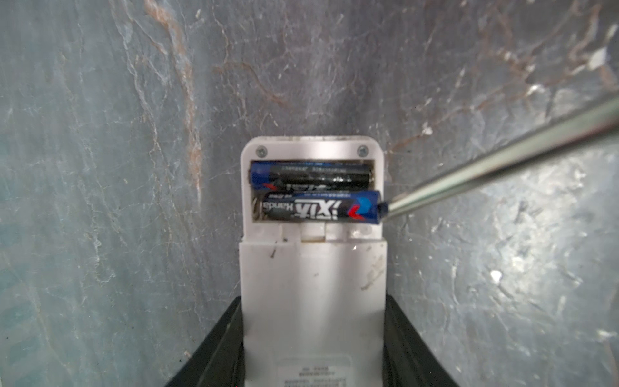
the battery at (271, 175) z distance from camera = 0.08 m
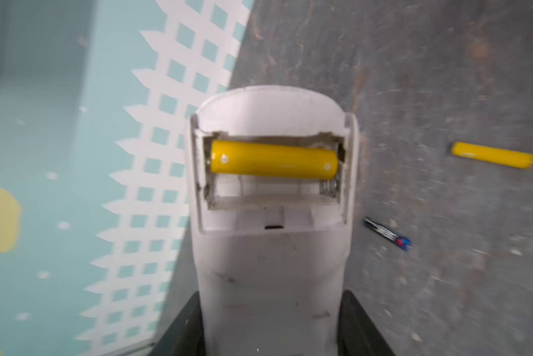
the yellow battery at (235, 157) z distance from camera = 0.07 m
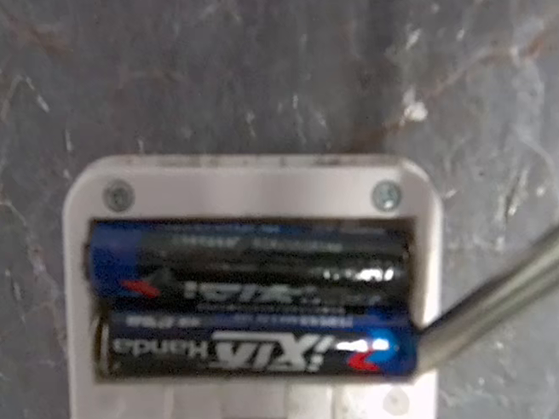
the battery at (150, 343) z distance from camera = 0.08 m
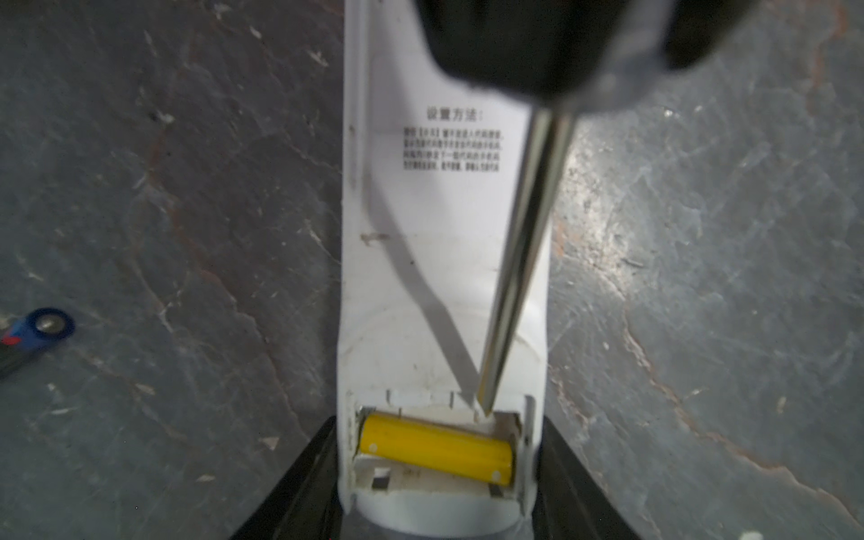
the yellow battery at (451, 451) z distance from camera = 0.08 m
